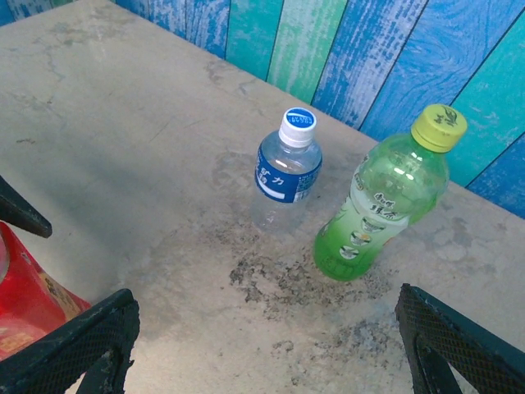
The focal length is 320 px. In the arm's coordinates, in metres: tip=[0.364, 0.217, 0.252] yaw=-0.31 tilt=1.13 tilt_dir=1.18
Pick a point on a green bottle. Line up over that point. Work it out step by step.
Green bottle: pixel (381, 209)
Going straight down, the gripper lands at: (223, 391)
Gap right in the picture ≈ 0.106 m
Gap up in the picture ≈ 0.109 m
Picture right, in the arm's axes = (cos(yaw), sin(yaw)) = (cos(-0.31), sin(-0.31)) = (0.952, -0.305)
Picture up, in the arm's axes = (-sin(yaw), cos(yaw)) = (0.305, 0.952)
Move = gap right × picture right + gap up × picture up = 0.106 × (0.952, -0.305) + 0.109 × (0.305, 0.952) = (0.134, 0.071) m
Goal = tip + move = (0.364, 0.217) + (0.134, 0.071) = (0.498, 0.288) m
Length of the move = √(0.134² + 0.071²) = 0.152 m
Lined up before the move (within 0.02 m)? 0.152 ≥ 0.02, so no
